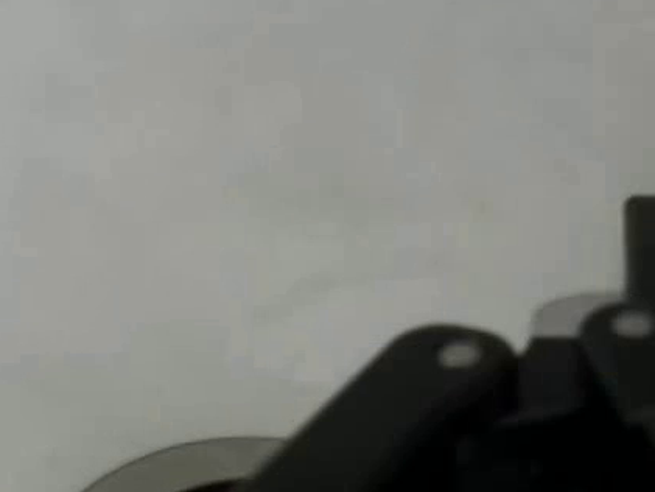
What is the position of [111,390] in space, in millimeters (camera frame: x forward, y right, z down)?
(270, -45, 31)

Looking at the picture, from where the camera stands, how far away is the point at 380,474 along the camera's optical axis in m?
0.104

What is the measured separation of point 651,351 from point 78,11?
152 millimetres

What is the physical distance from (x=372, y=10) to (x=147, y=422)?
0.109 m

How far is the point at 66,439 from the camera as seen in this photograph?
27.8 centimetres

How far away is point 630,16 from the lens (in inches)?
8.12

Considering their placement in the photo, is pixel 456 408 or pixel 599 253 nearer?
pixel 456 408

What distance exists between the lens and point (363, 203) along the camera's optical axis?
9.32 inches

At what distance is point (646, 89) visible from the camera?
21.1 centimetres

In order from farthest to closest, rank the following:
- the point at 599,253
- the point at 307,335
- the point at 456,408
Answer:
the point at 307,335, the point at 599,253, the point at 456,408

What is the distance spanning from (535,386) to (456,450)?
17mm

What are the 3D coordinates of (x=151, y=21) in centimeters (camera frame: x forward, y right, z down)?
(23.1, -3.3, -4.4)

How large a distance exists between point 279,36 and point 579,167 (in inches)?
2.50

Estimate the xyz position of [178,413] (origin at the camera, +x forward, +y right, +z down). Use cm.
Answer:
(26.9, -3.1, 3.6)

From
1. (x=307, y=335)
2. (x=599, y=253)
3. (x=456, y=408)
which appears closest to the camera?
(x=456, y=408)

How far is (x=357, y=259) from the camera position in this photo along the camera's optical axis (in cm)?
24.3

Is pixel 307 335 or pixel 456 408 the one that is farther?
pixel 307 335

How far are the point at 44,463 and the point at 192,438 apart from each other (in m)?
0.035

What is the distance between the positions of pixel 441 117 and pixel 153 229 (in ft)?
0.216

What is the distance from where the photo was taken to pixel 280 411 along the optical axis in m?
0.263

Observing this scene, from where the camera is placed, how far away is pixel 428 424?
110 mm

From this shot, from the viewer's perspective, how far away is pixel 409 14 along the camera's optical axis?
0.217 m
